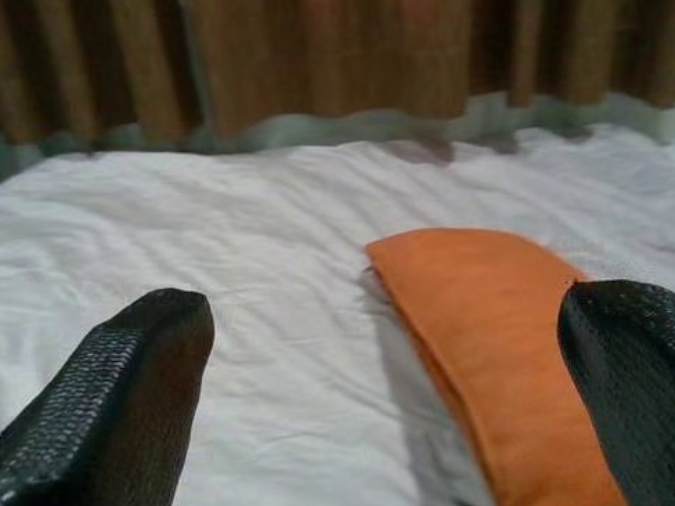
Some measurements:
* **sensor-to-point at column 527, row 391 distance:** 33.8 centimeters
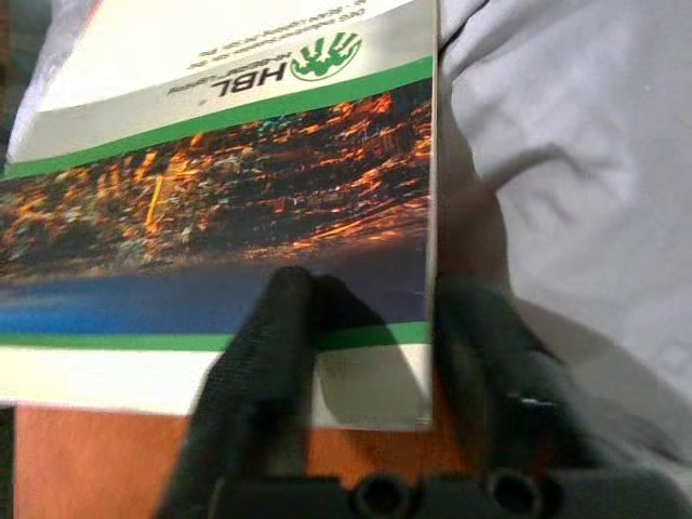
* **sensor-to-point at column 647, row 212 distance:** 10.6 centimeters
